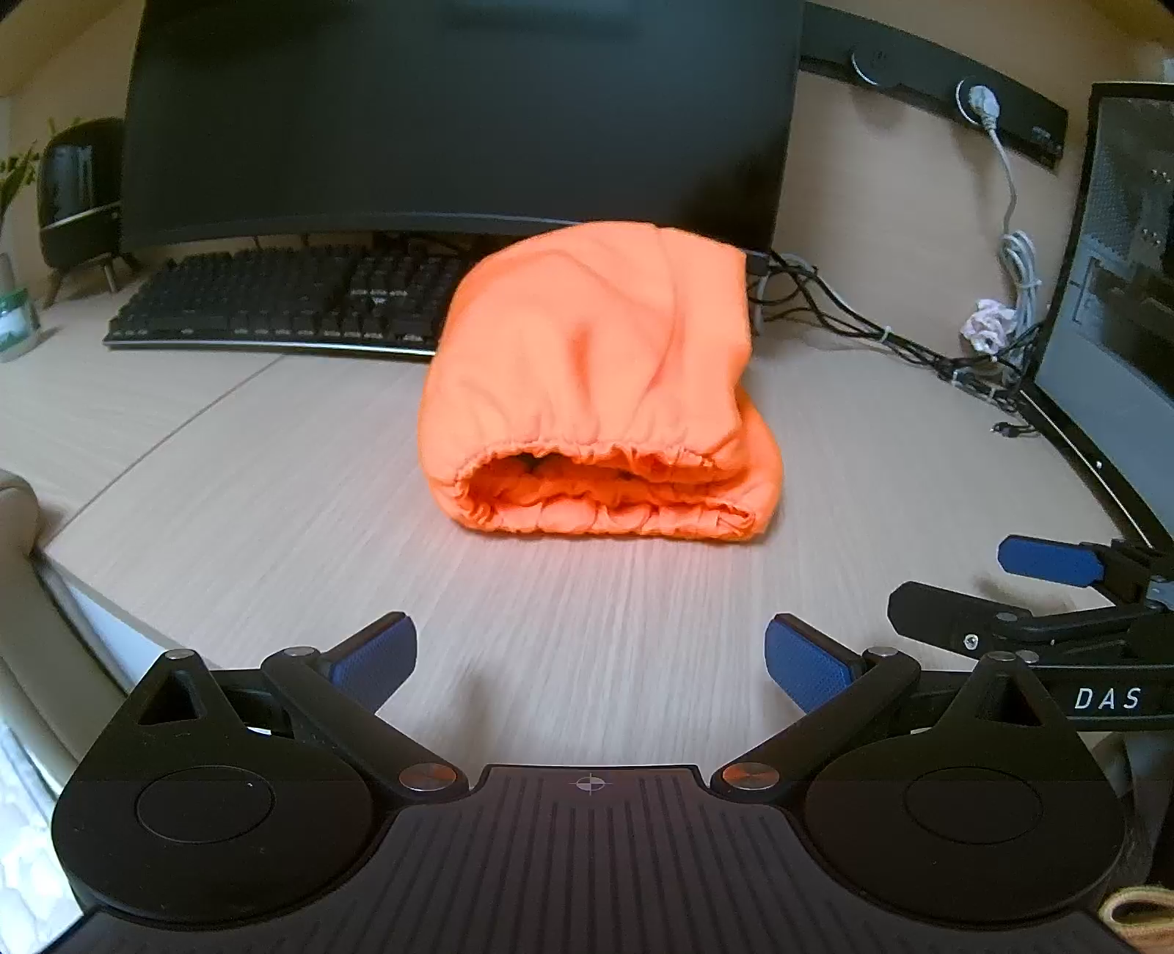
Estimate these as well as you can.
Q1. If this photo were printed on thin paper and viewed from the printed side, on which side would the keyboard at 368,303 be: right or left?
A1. left

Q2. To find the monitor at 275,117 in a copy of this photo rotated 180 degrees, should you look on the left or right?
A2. right

